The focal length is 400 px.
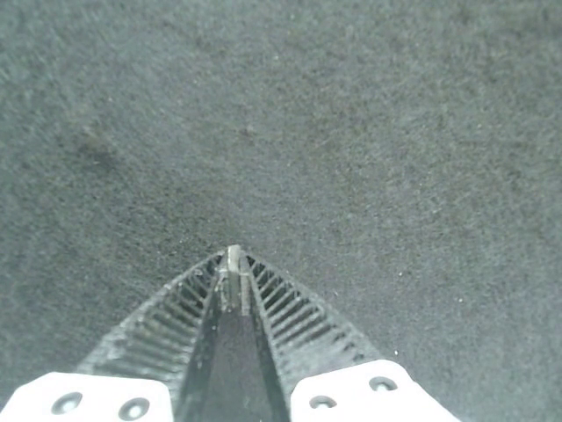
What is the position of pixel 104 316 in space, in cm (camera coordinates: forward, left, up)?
(15.1, 6.7, -4.0)

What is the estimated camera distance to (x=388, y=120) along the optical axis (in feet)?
0.505

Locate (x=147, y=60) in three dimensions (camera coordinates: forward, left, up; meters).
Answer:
(0.154, 0.052, 0.058)

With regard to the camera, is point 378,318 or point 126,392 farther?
point 378,318

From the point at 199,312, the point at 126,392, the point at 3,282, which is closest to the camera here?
the point at 126,392

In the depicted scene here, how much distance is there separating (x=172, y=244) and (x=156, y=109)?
5.3 centimetres

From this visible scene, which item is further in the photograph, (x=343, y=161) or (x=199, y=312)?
(x=343, y=161)

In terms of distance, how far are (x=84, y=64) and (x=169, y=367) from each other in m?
0.125

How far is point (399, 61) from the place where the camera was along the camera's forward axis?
0.154 metres

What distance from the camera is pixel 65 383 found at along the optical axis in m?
0.080

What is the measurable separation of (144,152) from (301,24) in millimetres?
79

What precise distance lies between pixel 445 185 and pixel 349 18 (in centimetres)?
7.5

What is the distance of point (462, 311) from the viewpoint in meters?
0.153

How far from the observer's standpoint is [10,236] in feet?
0.498

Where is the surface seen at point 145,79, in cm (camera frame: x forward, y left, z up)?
(15.4, 5.3, 5.1)

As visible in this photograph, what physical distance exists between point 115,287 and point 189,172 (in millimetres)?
52

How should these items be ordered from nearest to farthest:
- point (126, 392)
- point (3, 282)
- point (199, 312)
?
point (126, 392)
point (199, 312)
point (3, 282)

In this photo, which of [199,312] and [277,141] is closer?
[199,312]

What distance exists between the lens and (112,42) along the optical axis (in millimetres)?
155

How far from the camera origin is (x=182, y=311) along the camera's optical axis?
10.5 cm

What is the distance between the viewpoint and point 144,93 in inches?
6.09

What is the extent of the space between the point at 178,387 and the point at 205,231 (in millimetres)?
76

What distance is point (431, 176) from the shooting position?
0.153 metres
